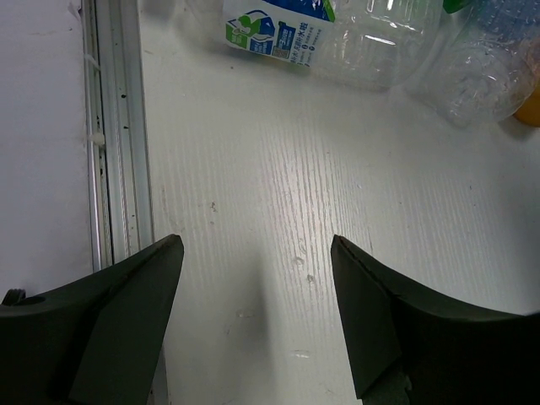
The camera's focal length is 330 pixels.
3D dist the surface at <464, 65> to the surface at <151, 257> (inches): 11.6
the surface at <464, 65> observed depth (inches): 10.9
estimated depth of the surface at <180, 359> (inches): 8.7
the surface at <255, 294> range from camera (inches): 9.1
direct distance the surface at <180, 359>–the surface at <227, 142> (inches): 6.1
